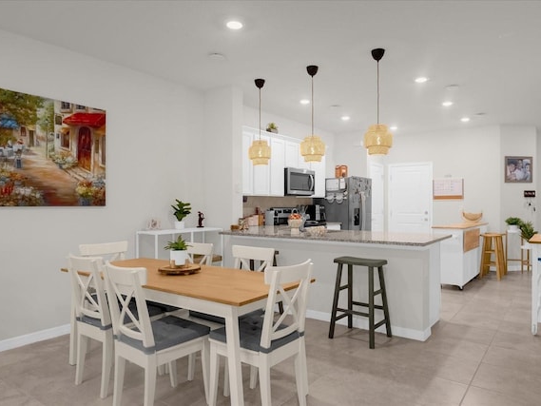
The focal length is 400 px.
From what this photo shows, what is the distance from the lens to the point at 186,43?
3.61 metres

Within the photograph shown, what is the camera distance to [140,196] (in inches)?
172

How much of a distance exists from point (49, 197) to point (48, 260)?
1.87 feet

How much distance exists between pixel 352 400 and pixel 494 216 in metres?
5.92

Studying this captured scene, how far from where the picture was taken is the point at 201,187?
16.5 ft

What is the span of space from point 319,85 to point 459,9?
203cm

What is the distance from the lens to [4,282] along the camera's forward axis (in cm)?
339

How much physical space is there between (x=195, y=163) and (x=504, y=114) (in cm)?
491

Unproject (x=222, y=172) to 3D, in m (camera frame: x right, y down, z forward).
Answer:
(-0.58, -0.38, 4.90)

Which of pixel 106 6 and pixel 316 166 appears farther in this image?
pixel 316 166

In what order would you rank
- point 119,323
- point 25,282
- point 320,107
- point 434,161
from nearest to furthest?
point 119,323, point 25,282, point 320,107, point 434,161

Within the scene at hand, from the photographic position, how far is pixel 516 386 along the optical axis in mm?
2576

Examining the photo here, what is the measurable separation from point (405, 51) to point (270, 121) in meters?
2.89

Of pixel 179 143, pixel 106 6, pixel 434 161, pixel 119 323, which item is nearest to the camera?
pixel 119 323

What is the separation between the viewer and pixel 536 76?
438cm

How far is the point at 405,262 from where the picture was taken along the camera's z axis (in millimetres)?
3573

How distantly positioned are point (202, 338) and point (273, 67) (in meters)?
2.92

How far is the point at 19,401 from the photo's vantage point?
2.50m

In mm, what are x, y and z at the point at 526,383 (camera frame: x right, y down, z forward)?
(1731, 1222, 2618)

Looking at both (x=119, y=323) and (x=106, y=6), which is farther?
(x=106, y=6)

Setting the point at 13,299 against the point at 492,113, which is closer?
the point at 13,299

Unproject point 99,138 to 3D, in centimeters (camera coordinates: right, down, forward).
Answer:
(-170, -64, 400)

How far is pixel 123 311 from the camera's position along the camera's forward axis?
7.62 ft
